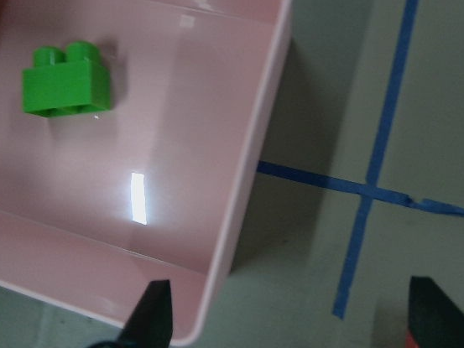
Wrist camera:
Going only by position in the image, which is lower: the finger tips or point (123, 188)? The finger tips
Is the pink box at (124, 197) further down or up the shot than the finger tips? Up
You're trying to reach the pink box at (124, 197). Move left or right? left
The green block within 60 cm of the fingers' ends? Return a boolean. True
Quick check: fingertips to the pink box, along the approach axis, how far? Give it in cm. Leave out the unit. 18.3
